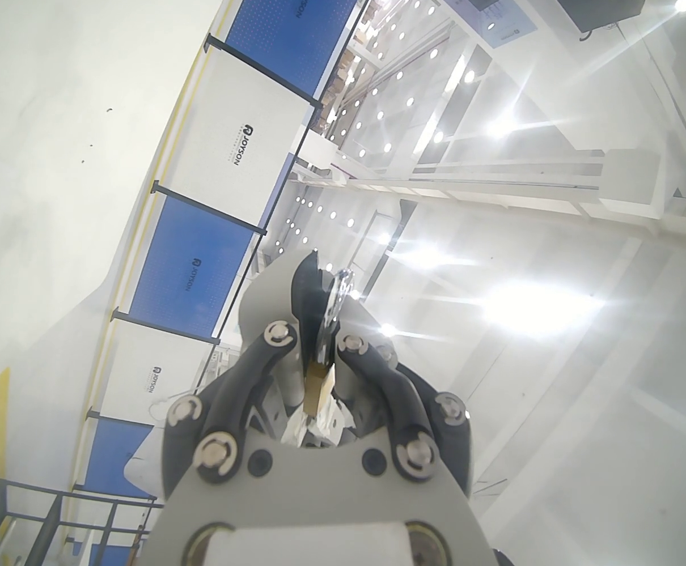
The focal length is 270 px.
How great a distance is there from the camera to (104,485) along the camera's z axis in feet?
11.134

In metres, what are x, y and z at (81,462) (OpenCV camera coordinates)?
(-3.505, 2.431, 3.201)

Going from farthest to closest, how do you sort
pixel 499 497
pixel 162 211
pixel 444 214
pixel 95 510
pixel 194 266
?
1. pixel 444 214
2. pixel 499 497
3. pixel 95 510
4. pixel 194 266
5. pixel 162 211

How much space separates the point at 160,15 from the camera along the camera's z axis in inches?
10.48

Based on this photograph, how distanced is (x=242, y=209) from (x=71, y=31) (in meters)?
2.887

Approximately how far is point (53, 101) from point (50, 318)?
321 millimetres

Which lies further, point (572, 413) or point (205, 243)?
point (572, 413)

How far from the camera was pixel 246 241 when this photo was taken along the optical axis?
9.787 feet

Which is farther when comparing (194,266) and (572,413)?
(572,413)

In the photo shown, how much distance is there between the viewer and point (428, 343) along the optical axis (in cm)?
558.4

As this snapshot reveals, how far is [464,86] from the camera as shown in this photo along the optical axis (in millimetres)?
5498

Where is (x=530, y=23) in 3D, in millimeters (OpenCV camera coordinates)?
(1976, -2711, 2614)

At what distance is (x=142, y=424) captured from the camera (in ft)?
10.796

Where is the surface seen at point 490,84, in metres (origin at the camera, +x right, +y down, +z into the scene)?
(2.743, -3.667, 4.883)

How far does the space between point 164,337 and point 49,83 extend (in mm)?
3551

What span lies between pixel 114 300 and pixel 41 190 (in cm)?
343.9

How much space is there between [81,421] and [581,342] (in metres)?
6.594

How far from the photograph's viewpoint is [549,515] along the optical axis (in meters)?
3.559

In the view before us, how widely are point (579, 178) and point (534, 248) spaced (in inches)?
46.92

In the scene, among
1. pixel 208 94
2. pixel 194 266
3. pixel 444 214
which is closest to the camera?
pixel 208 94

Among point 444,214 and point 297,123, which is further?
point 444,214

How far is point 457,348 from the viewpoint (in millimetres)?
5154

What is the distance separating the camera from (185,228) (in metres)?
2.754
